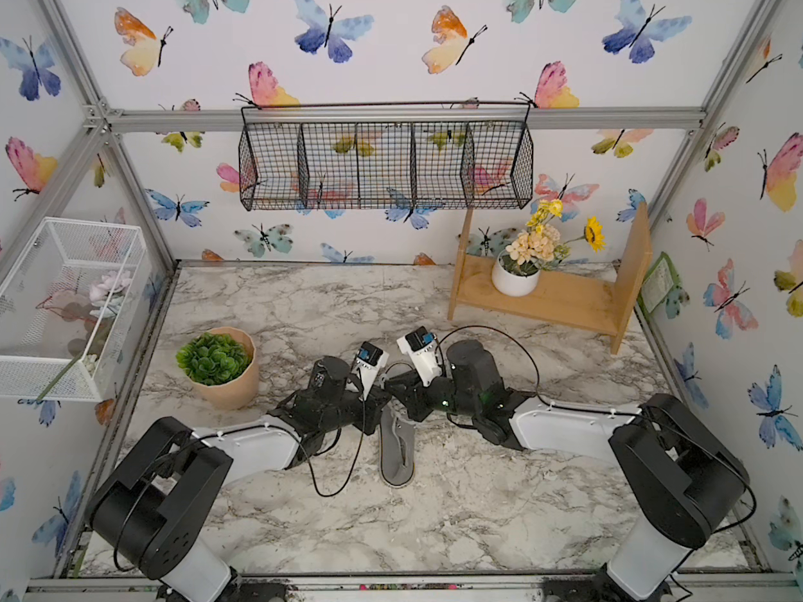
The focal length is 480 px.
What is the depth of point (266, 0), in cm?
82.5
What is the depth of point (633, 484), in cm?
49.8
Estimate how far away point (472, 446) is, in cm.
92.8
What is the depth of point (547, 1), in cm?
82.4
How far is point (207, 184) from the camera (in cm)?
109.4
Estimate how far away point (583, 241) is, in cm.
95.6
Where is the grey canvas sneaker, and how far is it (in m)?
(397, 437), 0.892 m
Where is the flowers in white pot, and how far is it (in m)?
(540, 247), 0.924 m
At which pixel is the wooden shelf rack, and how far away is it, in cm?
(603, 300), 106.5 cm
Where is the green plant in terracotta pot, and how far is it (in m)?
(222, 362), 0.905 m
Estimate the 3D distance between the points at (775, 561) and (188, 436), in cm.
98.1
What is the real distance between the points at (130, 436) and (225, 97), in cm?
68.6
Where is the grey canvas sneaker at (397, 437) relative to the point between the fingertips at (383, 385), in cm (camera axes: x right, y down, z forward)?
2.6, 9.8, 1.4
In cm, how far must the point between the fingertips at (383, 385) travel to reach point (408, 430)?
10.2
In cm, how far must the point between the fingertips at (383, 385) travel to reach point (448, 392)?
14.6
